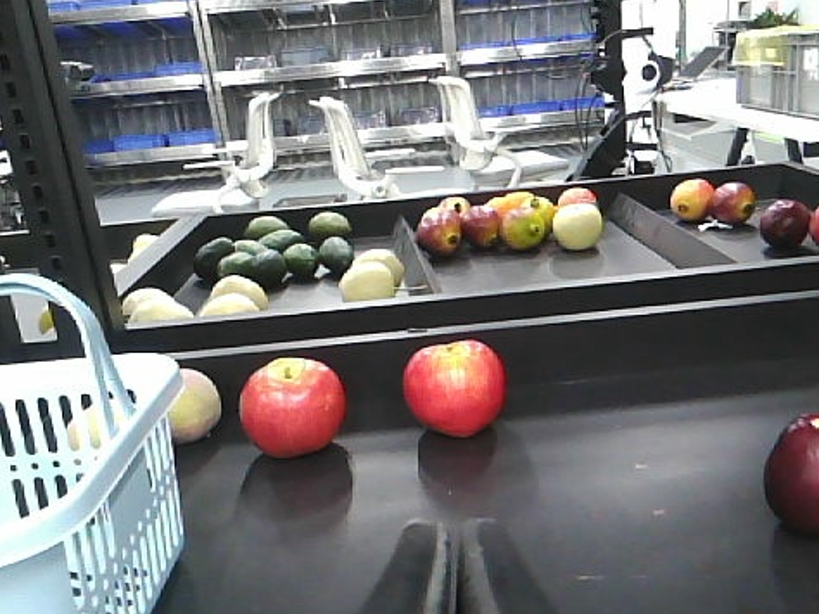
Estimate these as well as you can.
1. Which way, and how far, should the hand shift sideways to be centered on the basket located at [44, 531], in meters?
0.192 m to the left
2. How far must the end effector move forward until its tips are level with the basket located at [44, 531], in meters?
0.261 m
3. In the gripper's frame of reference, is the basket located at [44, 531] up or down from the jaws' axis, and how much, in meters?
0.149 m down
